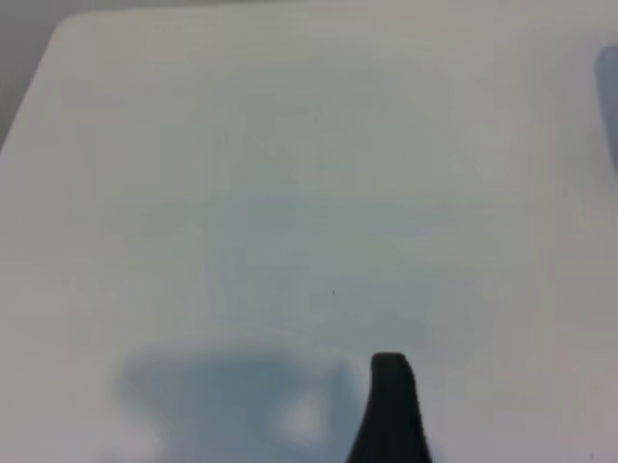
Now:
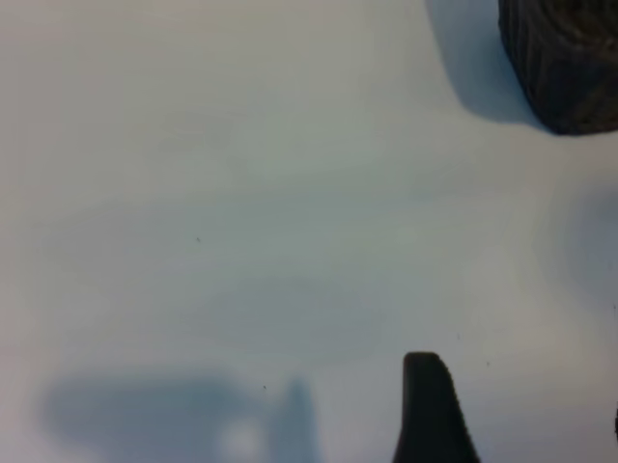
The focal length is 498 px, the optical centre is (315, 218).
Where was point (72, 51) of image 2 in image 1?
[220, 93]
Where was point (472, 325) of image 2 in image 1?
out of view
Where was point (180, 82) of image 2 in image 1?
[316, 139]
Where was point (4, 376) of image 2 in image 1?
[113, 411]
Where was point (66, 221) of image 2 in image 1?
[190, 264]
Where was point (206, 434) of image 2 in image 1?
out of view
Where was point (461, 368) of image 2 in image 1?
out of view
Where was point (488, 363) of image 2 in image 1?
out of view
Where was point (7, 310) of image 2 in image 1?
[125, 343]
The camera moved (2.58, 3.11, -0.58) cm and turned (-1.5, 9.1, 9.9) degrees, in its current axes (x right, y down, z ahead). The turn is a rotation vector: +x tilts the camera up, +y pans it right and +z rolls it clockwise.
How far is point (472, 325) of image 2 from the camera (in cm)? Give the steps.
Match in image 1: out of view, so can't triangulate
Depth ≈ 23.6 cm
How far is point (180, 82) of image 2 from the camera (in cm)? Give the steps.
Match in image 1: (316, 139)
Lens distortion: small
With the camera's turn undone = (316, 139) rotated by (1.5, -9.1, -9.9) degrees = (221, 132)
Disparity in y = 132 - 82 = 50 px
Pixels from centre = 132 - 218 = -86 px
Depth = (focal length * move down - pixels from centre * move ahead) / disparity = (498 * 3.11 - (-86) * (-0.58)) / 50 = (1548.78 - 49.88) / 50 = 1498.9 / 50 = 30.0 cm
